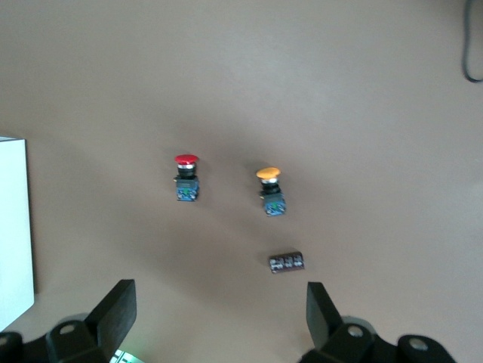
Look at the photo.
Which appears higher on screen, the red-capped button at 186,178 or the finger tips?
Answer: the red-capped button at 186,178
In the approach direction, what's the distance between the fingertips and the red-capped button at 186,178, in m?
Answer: 0.347 m
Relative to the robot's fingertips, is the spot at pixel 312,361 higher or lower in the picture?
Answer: lower
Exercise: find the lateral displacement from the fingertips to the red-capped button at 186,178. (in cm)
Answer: left by 8.4 cm
